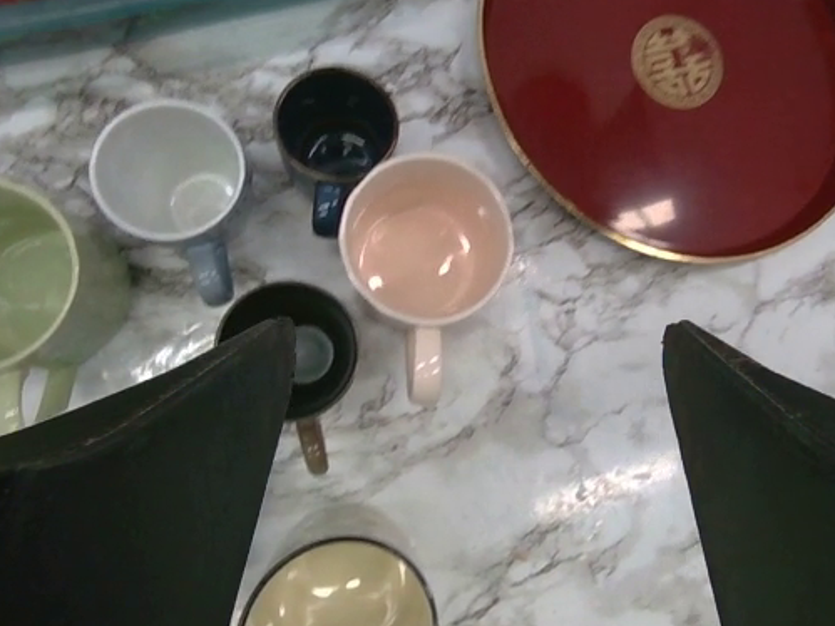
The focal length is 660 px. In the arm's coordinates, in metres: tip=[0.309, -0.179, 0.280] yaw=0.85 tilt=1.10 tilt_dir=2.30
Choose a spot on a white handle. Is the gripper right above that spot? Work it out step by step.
White handle: at (424, 338)
Going straight down, the gripper lands at: (412, 369)
Error right in the image ≈ 0.006 m
Error up in the image ≈ 0.014 m
Image right, in the arm's axes = (cos(yaw), sin(yaw)) = (cos(0.85), sin(0.85)) = (0.660, 0.751)
Image up, in the arm's axes = (-sin(yaw), cos(yaw)) = (-0.751, 0.660)
Move = error right × image right + error up × image up = 0.006 × (0.660, 0.751) + 0.014 × (-0.751, 0.660) = (-0.007, 0.014) m
Goal = tip + move = (0.309, -0.179) + (-0.007, 0.014) = (0.302, -0.165) m
Distance to move = √((-0.007)² + 0.014²) = 0.016 m
Lined up (within 0.02 m)? 0.016 < 0.02, so yes
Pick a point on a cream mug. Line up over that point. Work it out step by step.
Cream mug: at (427, 245)
Going straight down, the gripper lands at: (412, 369)
Error right in the image ≈ 0.014 m
Error up in the image ≈ 0.080 m
Image right, in the arm's axes = (cos(yaw), sin(yaw)) = (cos(0.85), sin(0.85)) = (0.660, 0.751)
Image up, in the arm's axes = (-sin(yaw), cos(yaw)) = (-0.751, 0.660)
Move = error right × image right + error up × image up = 0.014 × (0.660, 0.751) + 0.080 × (-0.751, 0.660) = (-0.051, 0.063) m
Goal = tip + move = (0.309, -0.179) + (-0.051, 0.063) = (0.258, -0.116) m
Distance to move = √((-0.051)² + 0.063²) = 0.081 m
Already lined up (within 0.02 m)? 0.081 ≥ 0.02, so no
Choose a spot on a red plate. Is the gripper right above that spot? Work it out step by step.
Red plate: at (676, 49)
Going straight down, the gripper lands at: (412, 369)
Error right in the image ≈ 0.191 m
Error up in the image ≈ 0.231 m
Image right, in the arm's axes = (cos(yaw), sin(yaw)) = (cos(0.85), sin(0.85)) = (0.660, 0.751)
Image up, in the arm's axes = (-sin(yaw), cos(yaw)) = (-0.751, 0.660)
Move = error right × image right + error up × image up = 0.191 × (0.660, 0.751) + 0.231 × (-0.751, 0.660) = (-0.047, 0.296) m
Goal = tip + move = (0.309, -0.179) + (-0.047, 0.296) = (0.262, 0.117) m
Distance to move = √((-0.047)² + 0.296²) = 0.300 m
Lined up (within 0.02 m)? 0.300 ≥ 0.02, so no
